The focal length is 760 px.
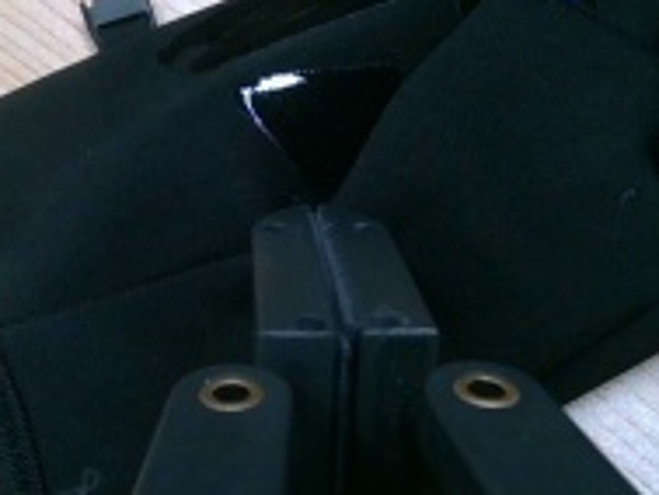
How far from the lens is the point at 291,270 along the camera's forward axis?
0.284 feet

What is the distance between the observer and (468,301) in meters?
0.099

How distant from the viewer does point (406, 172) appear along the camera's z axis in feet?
0.339

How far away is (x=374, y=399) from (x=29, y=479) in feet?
0.140

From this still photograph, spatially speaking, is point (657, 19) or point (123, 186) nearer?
point (123, 186)

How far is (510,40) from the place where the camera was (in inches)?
4.57

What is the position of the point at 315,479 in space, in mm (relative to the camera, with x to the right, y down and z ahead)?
(-2, 23, 78)

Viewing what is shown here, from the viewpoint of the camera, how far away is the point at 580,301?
3.93 inches

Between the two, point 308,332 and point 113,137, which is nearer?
point 308,332

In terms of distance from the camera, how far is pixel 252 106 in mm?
112

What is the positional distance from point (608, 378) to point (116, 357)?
0.062 m

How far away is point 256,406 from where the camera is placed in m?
0.068

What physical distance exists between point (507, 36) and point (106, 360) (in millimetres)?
75

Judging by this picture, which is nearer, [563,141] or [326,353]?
[326,353]

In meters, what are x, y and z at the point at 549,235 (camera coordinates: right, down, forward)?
(0.028, -0.002, 0.102)

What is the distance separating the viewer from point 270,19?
128 millimetres

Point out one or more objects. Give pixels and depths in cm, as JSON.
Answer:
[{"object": "black glove", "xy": [489, 148], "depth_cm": 10.5}]
